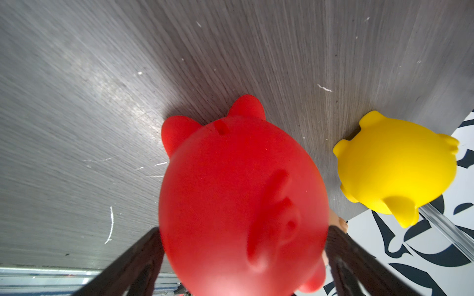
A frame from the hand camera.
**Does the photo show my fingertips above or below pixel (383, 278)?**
above

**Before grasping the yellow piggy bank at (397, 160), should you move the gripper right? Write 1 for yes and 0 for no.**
1

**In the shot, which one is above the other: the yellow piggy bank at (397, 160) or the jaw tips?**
the yellow piggy bank at (397, 160)

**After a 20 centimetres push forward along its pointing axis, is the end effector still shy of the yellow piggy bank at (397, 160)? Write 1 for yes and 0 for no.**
0

